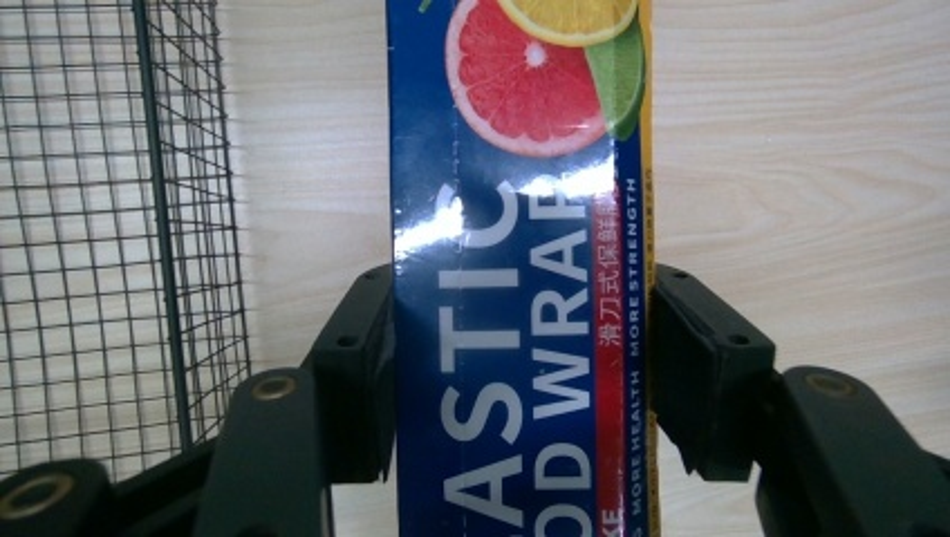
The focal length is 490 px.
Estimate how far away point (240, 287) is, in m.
0.235
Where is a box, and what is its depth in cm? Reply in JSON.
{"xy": [520, 269], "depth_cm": 8.4}
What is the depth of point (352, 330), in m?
0.076
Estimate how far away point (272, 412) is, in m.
0.062
